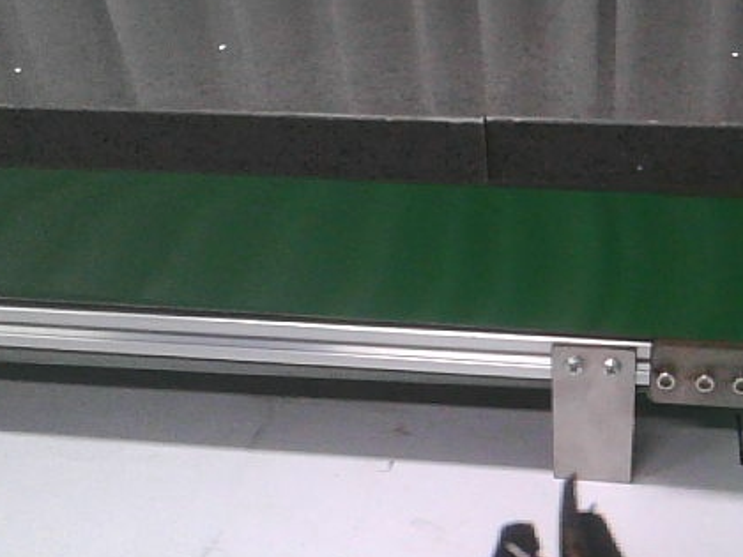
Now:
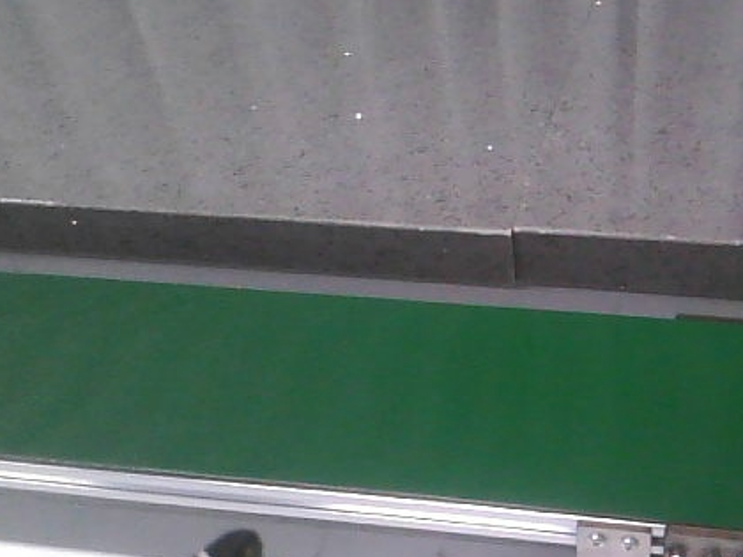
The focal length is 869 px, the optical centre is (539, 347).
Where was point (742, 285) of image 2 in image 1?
[729, 176]
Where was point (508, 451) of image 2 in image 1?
[476, 290]
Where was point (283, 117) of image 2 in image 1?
[251, 53]
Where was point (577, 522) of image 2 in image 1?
[552, 345]
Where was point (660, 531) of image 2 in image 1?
[646, 351]
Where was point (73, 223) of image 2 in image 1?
[18, 128]
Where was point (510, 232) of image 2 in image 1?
[482, 120]
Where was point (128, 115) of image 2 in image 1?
[90, 52]
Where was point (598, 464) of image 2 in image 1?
[577, 298]
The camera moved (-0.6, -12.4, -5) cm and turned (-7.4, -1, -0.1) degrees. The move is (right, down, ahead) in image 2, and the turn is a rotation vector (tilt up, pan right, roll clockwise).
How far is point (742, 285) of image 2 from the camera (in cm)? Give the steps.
Match in image 1: (729, 176)
Lens distortion: small
Without the rotation = (729, 176) rotated by (7.4, 1, 0.1) degrees = (752, 55)
Shift in y = 55 - 285 = -230 px
Pixels from centre = 55 - 347 = -292 px
Depth = (focal length * move down - pixels from centre * move ahead) / shift = (869 * (-12.4) - (-292) * (-5)) / (-230) = (-10775.6 - 1460) / (-230) = -12235.6 / (-230) = 53.2 cm
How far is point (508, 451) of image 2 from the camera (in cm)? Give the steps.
Match in image 1: (476, 290)
Lens distortion: small
Without the rotation = (476, 290) rotated by (7.4, 1, 0.1) degrees = (491, 176)
Shift in y = 176 - 451 = -275 px
Pixels from centre = 176 - 347 = -171 px
Depth = (focal length * move down - pixels from centre * move ahead) / shift = (869 * (-12.4) - (-171) * (-5)) / (-275) = (-10775.6 - 855) / (-275) = -11630.6 / (-275) = 42.3 cm
